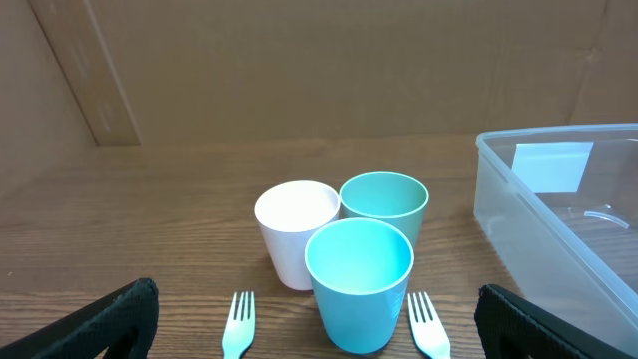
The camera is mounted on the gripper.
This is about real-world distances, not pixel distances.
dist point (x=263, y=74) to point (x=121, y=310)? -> around 53.7 cm
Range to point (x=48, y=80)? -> around 57.8 cm
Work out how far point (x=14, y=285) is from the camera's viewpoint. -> around 34.2 cm
